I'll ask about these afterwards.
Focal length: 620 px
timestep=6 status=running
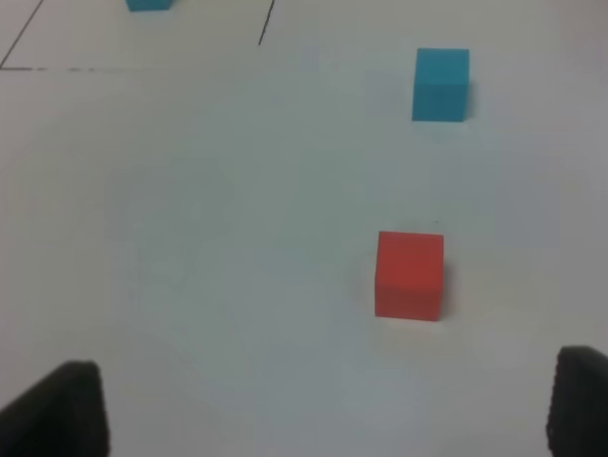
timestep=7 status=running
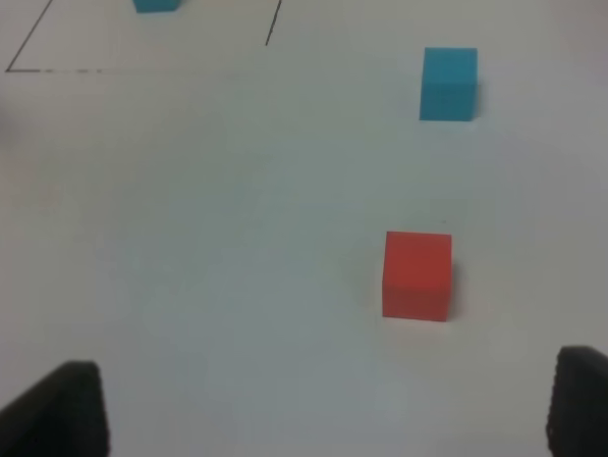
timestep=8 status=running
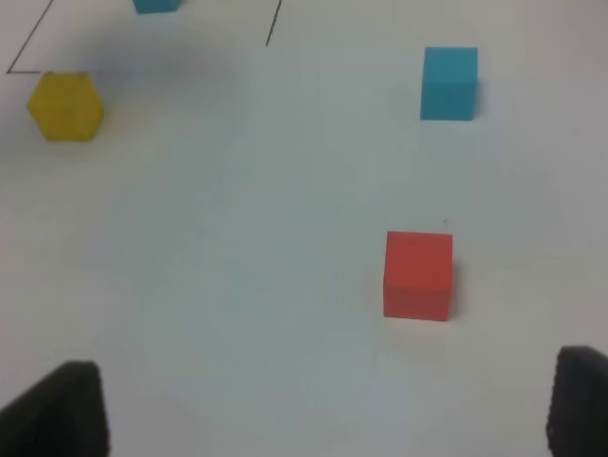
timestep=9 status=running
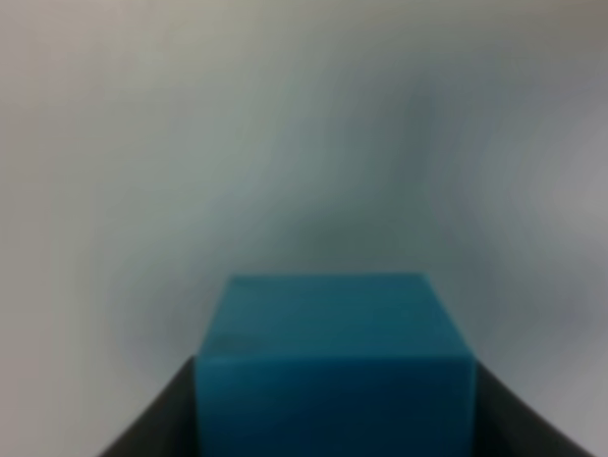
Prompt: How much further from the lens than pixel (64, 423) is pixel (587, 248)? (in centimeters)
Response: approximately 12.0 cm

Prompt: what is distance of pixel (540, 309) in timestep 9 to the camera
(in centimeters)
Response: approximately 21.9 cm

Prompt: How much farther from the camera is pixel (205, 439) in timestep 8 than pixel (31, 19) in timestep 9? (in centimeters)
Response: 19.3 cm

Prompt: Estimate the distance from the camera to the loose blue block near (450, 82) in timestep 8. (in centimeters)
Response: approximately 46.8 cm

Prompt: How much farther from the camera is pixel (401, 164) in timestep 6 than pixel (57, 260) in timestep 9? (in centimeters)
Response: 29.0 cm

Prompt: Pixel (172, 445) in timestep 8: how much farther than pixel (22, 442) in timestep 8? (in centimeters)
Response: approximately 27.0 cm

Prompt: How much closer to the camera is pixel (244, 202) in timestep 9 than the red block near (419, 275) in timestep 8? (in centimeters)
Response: 17.8 cm

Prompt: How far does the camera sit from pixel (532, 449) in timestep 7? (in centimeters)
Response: approximately 34.2 cm

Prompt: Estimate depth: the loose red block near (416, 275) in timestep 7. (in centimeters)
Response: approximately 37.0 cm

